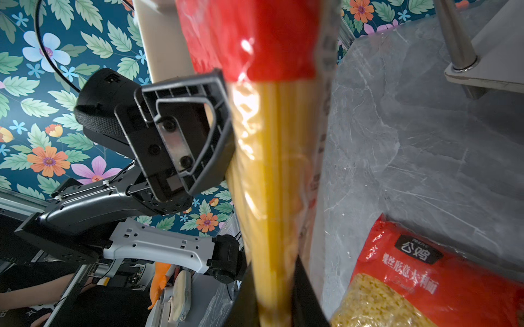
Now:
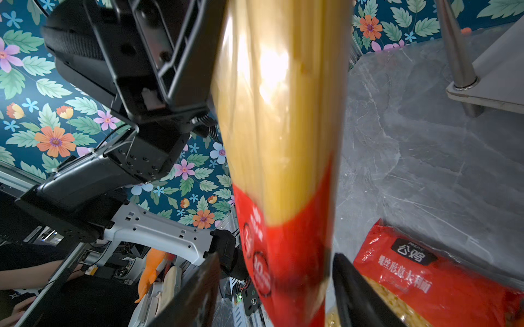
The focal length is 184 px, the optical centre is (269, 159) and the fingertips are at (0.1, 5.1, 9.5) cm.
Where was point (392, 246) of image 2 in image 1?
[395, 244]
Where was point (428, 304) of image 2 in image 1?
[435, 306]
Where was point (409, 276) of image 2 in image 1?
[414, 275]
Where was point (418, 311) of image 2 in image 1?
[425, 313]
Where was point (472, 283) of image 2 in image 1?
[481, 281]
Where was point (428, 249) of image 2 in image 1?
[433, 245]
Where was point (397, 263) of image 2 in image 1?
[402, 262]
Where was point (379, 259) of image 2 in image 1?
[383, 257]
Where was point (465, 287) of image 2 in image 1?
[473, 286]
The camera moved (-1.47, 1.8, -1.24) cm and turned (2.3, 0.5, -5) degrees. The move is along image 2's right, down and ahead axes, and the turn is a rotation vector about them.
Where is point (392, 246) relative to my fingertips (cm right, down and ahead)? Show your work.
Same point in image 1: (395, 244)
Lens distortion: small
With the camera's turn undone = (395, 244) rotated by (-2.3, -0.5, 5) degrees = (387, 263)
Shift in y = 263 − 246 = 17 px
Pixels from centre = 263 − 159 = 104 px
Depth = (focal length × move down − pixels from centre × move ahead) / shift = (184 × 1.8 − 104 × (-1.24)) / 17 = (331.2 − (-128.96)) / 17 = 460.16 / 17 = 27.1 cm
Right of the camera ≈ 18.0 cm
Down from the camera ≈ 12.1 cm
From the fingertips = (right, down, depth) − fingertips = (18.0, 12.1, 27.1) − (0.1, 5.1, 9.5) = (17.9, 7.0, 17.6) cm
Is that point where the fingertips would close? no
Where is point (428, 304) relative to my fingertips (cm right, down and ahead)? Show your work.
Same point in image 1: (435, 306)
Lens distortion: small
With the camera's turn undone = (435, 306) rotated by (-2.3, -0.5, 5) degrees = (424, 332)
Shift in y = 332 − 304 = 28 px
Pixels from centre = 332 − 159 = 173 px
Depth = (focal length × move down − pixels from centre × move ahead) / shift = (184 × 1.8 − 173 × (-1.24)) / 28 = (331.2 − (-214.52)) / 28 = 545.72 / 28 = 19.5 cm
Right of the camera ≈ 16.8 cm
Down from the camera ≈ 14.5 cm
From the fingertips = (right, down, depth) − fingertips = (16.8, 14.5, 19.5) − (0.1, 5.1, 9.5) = (16.7, 9.4, 10.0) cm
Is that point where the fingertips would close? no
